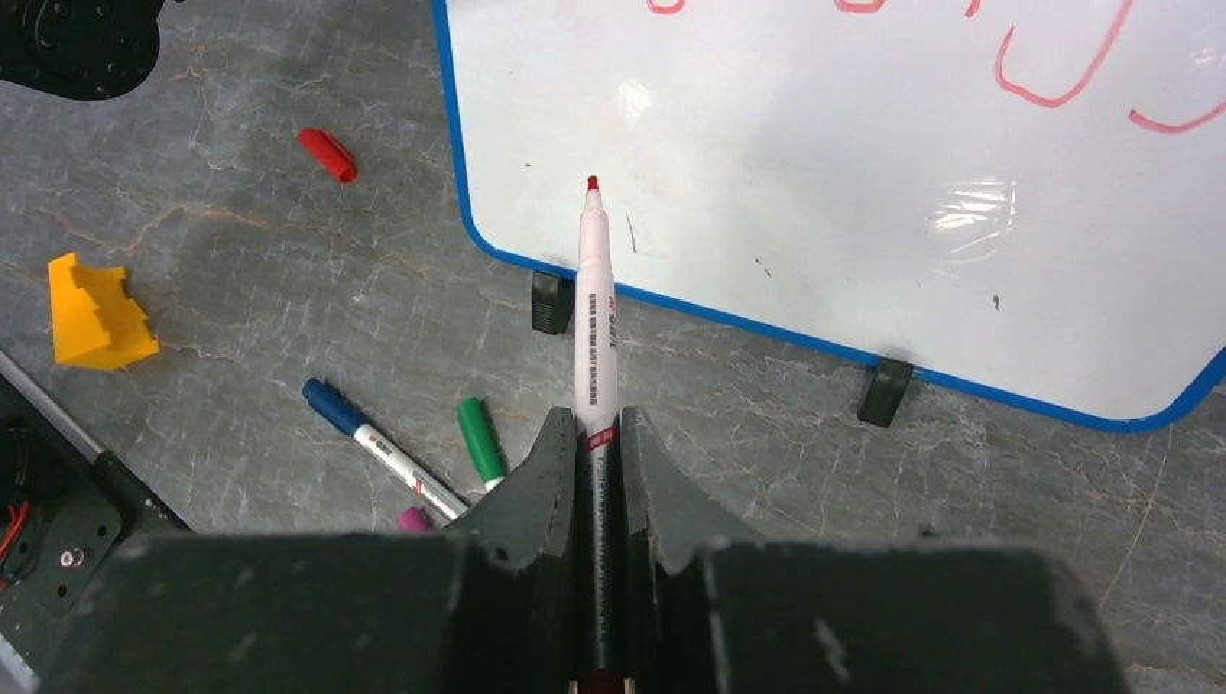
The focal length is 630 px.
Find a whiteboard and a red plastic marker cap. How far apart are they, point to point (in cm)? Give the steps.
Whiteboard: pixel (912, 177), depth ≈ 20.5 cm
Red plastic marker cap: pixel (317, 140), depth ≈ 35.7 cm
Gap in the image plane ≈ 27.6 cm
Depth gap = 35.7 - 20.5 = 15.2 cm
Straight-line distance = sqrt(gap in the image plane^2 + depth gap^2) = sqrt(27.6^2 + 15.2^2) = 31.5 cm
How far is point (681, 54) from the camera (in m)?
0.212
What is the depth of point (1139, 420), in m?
0.225
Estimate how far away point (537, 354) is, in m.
0.316
